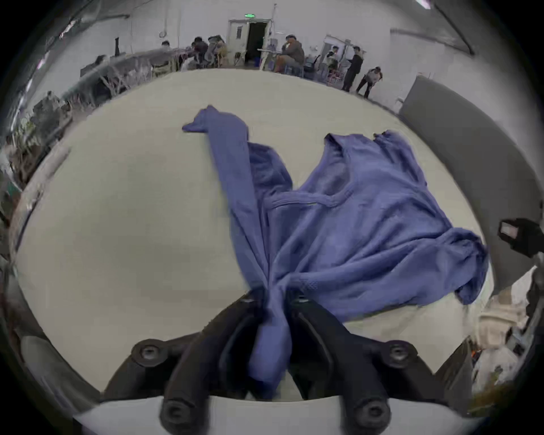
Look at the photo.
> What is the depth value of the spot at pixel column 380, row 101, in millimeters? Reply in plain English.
From the lens, the spot at pixel column 380, row 101 is about 4294 millimeters away.
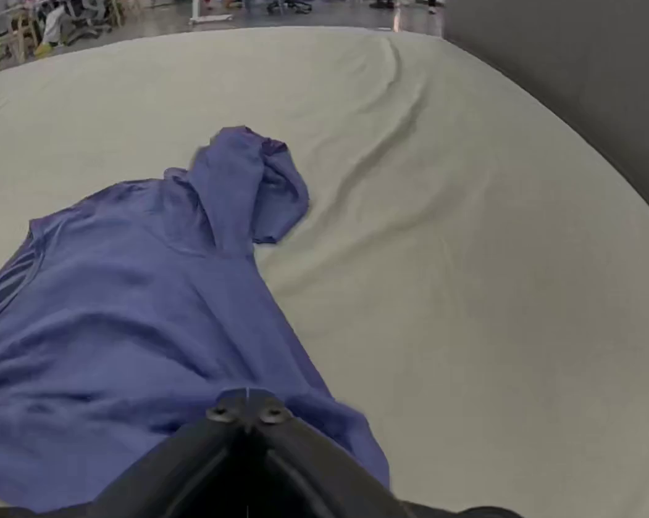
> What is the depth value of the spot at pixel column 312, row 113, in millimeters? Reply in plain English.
From the lens, the spot at pixel column 312, row 113 is about 538 millimeters away.
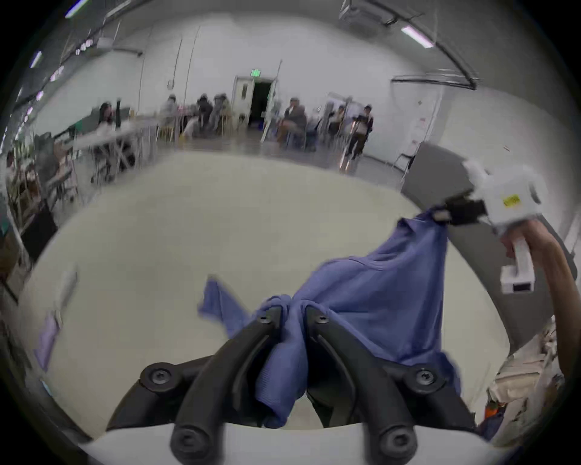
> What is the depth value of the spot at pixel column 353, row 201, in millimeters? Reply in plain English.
From the lens, the spot at pixel column 353, row 201 is about 819 millimeters away.
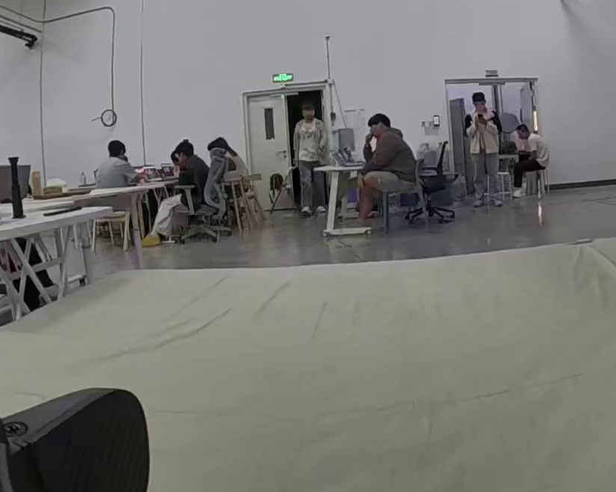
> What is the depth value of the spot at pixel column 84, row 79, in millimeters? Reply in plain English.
From the lens, the spot at pixel column 84, row 79 is about 7195 millimeters away.
